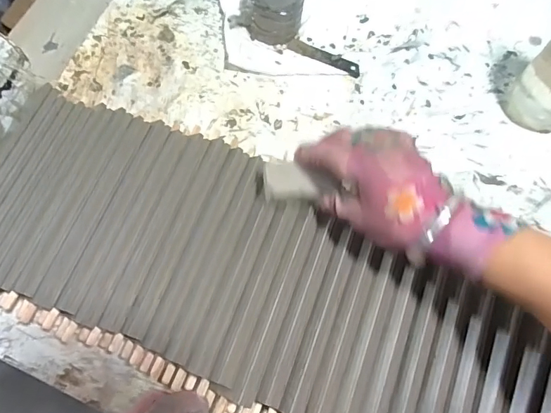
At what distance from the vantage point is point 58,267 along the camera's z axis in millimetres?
375

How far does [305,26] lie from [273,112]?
0.131 m

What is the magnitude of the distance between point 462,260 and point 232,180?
21.4cm

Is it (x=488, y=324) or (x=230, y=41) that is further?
(x=230, y=41)

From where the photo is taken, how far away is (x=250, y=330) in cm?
35.9

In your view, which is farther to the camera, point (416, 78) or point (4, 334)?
point (416, 78)

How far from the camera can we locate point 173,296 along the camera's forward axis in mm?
368

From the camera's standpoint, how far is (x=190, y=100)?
49.9cm

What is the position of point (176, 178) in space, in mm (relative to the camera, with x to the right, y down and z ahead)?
(-97, -28, 407)

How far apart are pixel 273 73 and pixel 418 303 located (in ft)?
1.014

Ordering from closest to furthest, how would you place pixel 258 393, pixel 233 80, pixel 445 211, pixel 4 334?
pixel 445 211 < pixel 258 393 < pixel 4 334 < pixel 233 80

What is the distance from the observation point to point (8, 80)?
43.8cm

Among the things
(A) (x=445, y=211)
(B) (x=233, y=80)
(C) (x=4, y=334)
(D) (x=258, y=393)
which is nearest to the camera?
(A) (x=445, y=211)

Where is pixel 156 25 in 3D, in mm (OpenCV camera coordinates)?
(-153, -230, 534)

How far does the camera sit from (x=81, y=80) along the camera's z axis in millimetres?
501

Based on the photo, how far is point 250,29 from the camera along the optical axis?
530 mm

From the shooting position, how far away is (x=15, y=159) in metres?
0.407

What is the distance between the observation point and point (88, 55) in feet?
1.681

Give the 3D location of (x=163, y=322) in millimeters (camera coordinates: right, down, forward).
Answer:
(-98, 101, 361)

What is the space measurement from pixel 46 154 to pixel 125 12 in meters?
0.236

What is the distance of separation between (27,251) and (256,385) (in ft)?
0.797

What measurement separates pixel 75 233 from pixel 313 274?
225mm

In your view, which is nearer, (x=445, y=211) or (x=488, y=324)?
(x=445, y=211)
